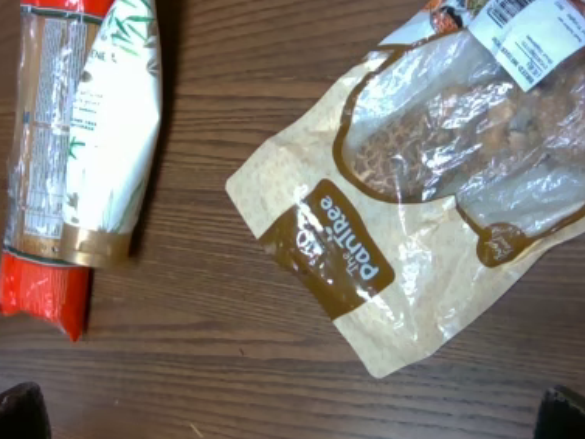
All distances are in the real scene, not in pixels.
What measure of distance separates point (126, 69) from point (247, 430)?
257mm

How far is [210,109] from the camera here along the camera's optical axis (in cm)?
34.8

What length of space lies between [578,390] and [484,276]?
77mm

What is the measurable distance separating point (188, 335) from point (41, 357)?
6.49 inches

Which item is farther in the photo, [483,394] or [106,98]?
[106,98]

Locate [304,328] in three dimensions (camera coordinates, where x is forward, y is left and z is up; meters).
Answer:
(0.322, -0.008, -0.070)

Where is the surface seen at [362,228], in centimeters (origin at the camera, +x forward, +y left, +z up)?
(27.6, -3.8, -0.5)

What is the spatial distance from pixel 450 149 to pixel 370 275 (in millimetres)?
79

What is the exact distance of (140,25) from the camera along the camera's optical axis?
0.32 meters

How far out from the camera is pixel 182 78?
0.36 meters

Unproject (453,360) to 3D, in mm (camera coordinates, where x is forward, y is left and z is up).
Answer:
(282, -91, -79)

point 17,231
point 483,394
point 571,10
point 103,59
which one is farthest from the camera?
point 17,231

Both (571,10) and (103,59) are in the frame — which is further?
(103,59)

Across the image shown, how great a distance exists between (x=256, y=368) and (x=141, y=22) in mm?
239

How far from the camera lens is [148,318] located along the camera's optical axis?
1.243ft

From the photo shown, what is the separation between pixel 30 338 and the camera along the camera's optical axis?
1.440 ft

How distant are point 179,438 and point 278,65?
0.904 feet

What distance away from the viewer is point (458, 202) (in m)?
0.25

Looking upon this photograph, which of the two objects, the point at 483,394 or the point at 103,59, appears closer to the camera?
the point at 483,394

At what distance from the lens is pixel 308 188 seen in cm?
29.3

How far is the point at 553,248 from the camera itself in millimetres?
259

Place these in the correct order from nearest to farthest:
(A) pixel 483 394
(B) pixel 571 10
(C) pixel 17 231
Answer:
(B) pixel 571 10
(A) pixel 483 394
(C) pixel 17 231

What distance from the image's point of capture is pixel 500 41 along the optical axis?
244 mm
